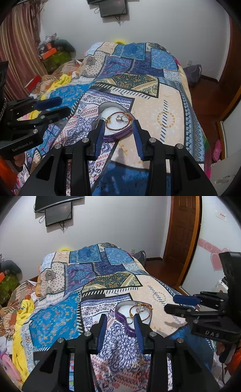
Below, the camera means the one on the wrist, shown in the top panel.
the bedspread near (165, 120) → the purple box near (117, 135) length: 5.4 inches
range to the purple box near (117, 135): 7.4 inches
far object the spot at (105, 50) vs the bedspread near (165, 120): The spot at (105, 50)
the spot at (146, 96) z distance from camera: 11.5 inches
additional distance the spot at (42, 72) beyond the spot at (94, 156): 50.8 inches
